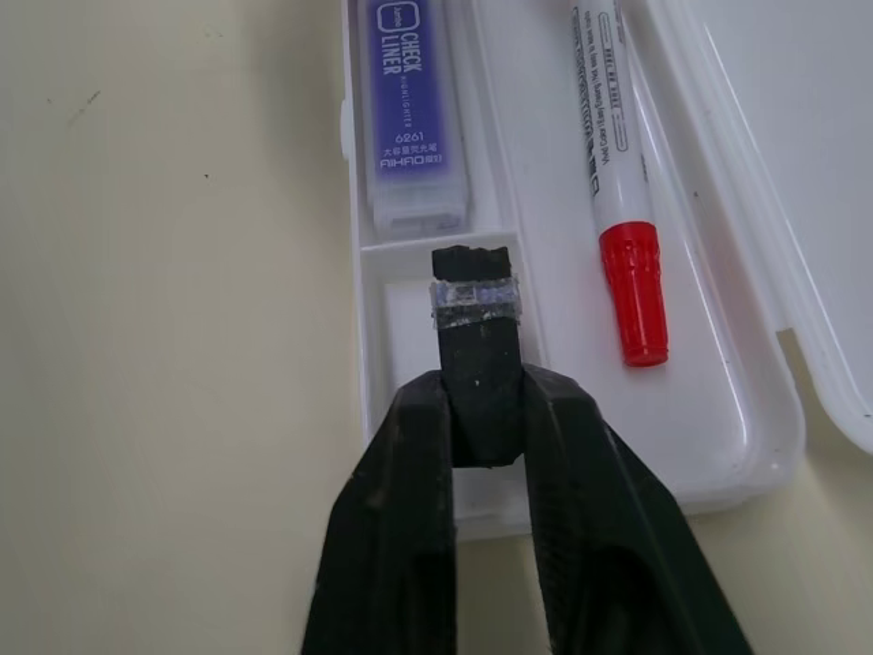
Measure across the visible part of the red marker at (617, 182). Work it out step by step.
Actual span: about 1.5 cm
Endpoints: (592, 186), (645, 178)
Span in pixels = sqrt((645 - 592)^2 + (186 - 178)^2) = 54 px
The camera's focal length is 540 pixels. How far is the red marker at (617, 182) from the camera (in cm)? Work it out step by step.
Depth = focal length * actual span / span in pixels = 540 * 1.5 / 54 = 15.0 cm
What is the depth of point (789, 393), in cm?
13.5
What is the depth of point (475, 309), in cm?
9.7
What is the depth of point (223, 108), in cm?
18.4
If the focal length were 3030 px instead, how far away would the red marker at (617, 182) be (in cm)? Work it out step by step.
Depth = focal length * actual span / span in pixels = 3030 * 1.5 / 54 = 84.2 cm
